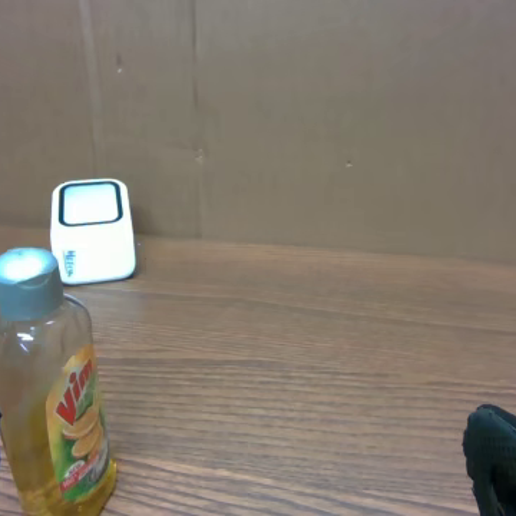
The straight-line distance between the gripper tips and the yellow bottle is 16.2 cm.
